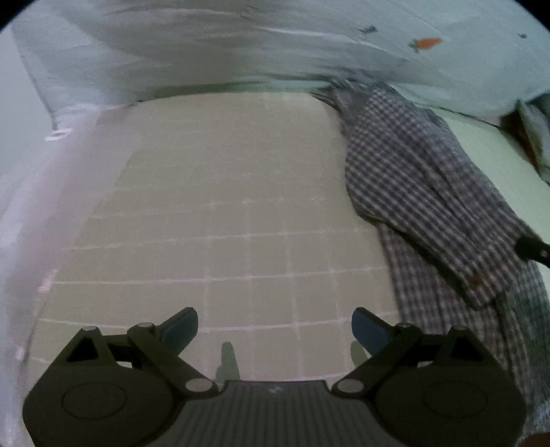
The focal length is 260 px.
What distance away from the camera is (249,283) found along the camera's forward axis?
0.782ft

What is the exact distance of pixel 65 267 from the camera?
0.235 m

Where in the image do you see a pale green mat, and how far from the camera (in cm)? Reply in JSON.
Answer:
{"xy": [223, 213], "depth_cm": 28.3}

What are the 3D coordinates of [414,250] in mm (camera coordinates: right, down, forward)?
(143, 3, 246)

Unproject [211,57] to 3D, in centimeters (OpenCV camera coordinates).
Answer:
(-12.6, -35.7, 37.3)

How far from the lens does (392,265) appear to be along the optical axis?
240 millimetres

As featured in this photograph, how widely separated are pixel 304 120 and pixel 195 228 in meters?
0.272

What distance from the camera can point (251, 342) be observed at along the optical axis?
208mm

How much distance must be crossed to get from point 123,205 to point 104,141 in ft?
0.737

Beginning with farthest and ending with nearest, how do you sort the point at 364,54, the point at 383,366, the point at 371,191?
the point at 364,54 > the point at 371,191 > the point at 383,366

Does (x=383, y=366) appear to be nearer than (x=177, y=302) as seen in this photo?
Yes

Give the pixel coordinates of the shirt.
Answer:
(430, 193)

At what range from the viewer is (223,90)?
438 millimetres

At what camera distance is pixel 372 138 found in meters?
0.321

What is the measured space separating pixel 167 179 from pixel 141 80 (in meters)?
0.302

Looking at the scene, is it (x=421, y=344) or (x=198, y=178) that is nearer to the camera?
(x=421, y=344)

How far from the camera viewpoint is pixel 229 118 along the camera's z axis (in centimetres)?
40.6

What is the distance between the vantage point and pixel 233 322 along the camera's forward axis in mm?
217

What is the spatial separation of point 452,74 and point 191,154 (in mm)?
618
